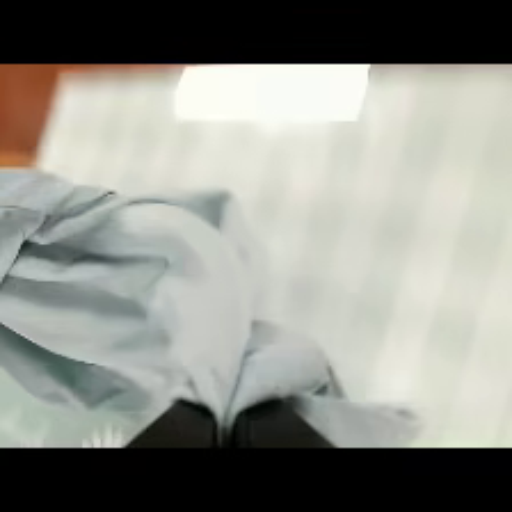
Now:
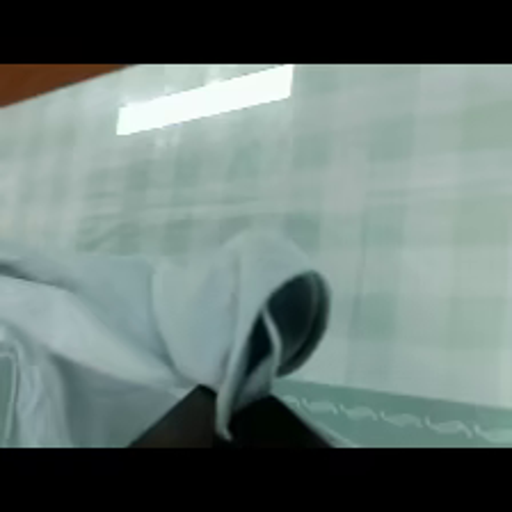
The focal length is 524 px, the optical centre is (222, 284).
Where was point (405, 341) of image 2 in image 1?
out of view
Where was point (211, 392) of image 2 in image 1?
on the gripper
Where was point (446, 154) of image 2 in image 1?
out of view
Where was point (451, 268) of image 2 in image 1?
out of view
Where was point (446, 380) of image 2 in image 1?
out of view
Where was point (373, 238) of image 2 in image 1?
out of view
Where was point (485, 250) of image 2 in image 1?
out of view
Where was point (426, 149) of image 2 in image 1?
out of view
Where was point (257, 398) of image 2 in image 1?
on the gripper
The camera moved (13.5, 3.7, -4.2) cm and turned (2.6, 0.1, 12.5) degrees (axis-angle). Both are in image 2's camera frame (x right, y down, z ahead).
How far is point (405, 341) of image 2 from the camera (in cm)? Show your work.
Same point in image 1: out of view, so can't triangulate
Depth by eye ≈ 42.4 cm
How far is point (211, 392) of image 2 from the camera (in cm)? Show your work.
Same point in image 1: it moves with the camera, so can't triangulate
Depth by eye ≈ 17.2 cm
